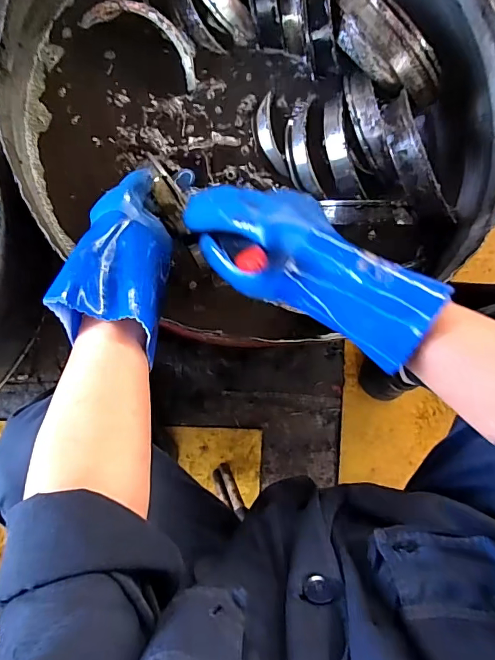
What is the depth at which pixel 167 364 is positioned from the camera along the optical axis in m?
0.831

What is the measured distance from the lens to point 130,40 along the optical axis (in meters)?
0.541

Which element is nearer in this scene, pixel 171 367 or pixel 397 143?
pixel 397 143

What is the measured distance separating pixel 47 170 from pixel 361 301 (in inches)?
16.75

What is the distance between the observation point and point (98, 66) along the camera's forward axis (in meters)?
0.540

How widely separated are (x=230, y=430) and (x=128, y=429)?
0.548 metres

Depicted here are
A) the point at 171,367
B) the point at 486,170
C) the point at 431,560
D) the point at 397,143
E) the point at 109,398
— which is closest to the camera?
the point at 431,560

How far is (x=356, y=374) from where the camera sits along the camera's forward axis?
2.951 ft

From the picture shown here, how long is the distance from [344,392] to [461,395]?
57.7 centimetres

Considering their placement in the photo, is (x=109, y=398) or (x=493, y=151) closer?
(x=109, y=398)

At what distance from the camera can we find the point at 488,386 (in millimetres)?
312

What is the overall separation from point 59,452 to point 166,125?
425 mm

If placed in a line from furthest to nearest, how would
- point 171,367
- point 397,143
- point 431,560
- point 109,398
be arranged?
point 171,367, point 397,143, point 109,398, point 431,560

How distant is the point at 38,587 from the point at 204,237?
0.293 meters

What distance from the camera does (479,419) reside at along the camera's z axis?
32.7 cm

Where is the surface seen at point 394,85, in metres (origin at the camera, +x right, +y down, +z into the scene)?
(0.180, -0.301, 0.539)

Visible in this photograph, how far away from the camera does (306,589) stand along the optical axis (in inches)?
11.51

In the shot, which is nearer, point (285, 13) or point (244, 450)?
point (285, 13)

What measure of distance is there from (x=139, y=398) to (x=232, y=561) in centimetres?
16.4

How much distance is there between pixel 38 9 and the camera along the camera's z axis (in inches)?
19.87

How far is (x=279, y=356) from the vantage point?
88.1cm

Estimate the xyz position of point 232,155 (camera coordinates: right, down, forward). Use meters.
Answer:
(-0.020, -0.227, 0.565)

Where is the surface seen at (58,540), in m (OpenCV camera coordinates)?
(-0.112, 0.125, 0.262)
